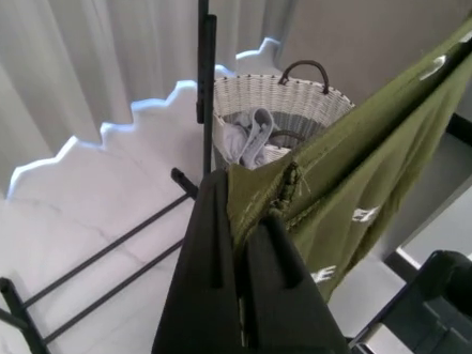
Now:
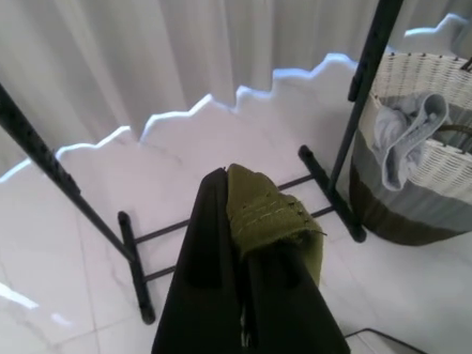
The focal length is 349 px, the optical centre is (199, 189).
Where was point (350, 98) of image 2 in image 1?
[199, 121]
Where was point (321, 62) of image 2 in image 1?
[173, 90]
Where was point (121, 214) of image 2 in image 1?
[1, 281]
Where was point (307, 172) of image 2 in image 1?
[183, 192]
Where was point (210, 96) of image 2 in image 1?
[75, 138]
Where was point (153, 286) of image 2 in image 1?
[54, 347]
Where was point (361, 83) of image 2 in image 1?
[203, 107]
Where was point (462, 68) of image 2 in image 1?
[279, 83]
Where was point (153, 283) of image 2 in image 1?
[54, 345]
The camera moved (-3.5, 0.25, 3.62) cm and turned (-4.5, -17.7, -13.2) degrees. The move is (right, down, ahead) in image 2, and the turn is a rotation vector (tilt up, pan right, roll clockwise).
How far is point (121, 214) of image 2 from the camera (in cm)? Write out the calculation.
Same point in image 1: (1, 281)
Lens distortion: small
Without the rotation = (1, 281) rotated by (4.5, 17.7, 13.2) degrees = (116, 213)
Parallax in x = 116 - 121 = -5 px, too small to triangulate
Depth: about 123.7 cm
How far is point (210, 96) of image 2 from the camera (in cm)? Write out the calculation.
Same point in image 1: (75, 138)
Lens distortion: small
Without the rotation = (75, 138) rotated by (4.5, 17.7, 13.2) degrees = (203, 99)
Parallax in x = 203 - 210 = -7 px, too small to triangulate
Depth: about 150.9 cm
